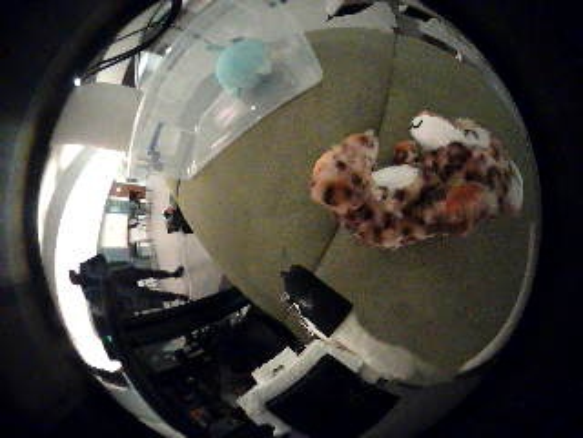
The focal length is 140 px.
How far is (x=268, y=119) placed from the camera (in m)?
0.208

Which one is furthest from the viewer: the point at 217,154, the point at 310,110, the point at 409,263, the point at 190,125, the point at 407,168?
the point at 190,125

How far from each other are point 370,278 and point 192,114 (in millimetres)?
642

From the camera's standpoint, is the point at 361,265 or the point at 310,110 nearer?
the point at 361,265

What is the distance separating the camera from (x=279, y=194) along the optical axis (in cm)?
19.1

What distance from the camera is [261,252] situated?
0.677 feet

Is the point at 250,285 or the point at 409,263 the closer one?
the point at 409,263

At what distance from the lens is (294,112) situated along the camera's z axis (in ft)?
0.604

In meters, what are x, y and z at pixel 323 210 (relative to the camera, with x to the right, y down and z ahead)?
(0.041, -0.006, 0.161)

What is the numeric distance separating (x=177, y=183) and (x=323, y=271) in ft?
1.983

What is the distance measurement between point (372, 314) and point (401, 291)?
0.045 meters

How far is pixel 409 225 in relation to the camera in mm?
66

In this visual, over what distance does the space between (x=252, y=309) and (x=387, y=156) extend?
46.6 cm

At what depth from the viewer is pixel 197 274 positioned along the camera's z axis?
4.063ft

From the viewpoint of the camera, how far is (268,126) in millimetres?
207

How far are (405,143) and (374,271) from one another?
136 mm

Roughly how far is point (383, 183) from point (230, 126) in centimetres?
24.8

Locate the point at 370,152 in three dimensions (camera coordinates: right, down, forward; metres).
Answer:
(0.065, -0.050, 0.093)

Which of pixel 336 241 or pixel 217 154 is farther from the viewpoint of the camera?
pixel 217 154

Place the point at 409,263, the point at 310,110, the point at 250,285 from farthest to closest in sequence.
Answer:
1. the point at 250,285
2. the point at 310,110
3. the point at 409,263

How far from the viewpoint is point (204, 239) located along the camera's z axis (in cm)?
30.4

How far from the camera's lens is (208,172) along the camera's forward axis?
0.978 feet

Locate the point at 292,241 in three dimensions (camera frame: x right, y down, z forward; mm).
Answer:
(4, 35, 180)
